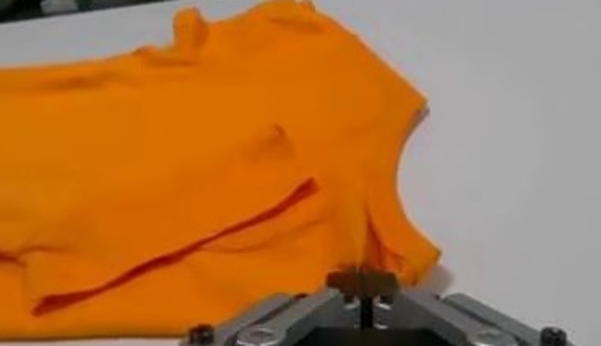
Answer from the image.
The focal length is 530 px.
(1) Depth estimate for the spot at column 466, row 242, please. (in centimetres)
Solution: 26.4 cm
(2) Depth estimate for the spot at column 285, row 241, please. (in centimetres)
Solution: 28.4 cm
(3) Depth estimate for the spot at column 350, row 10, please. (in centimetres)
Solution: 50.9 cm
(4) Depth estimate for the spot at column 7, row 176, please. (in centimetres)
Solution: 38.6 cm
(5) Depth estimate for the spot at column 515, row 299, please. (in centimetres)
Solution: 23.4 cm
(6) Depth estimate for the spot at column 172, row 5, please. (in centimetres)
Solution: 60.6 cm
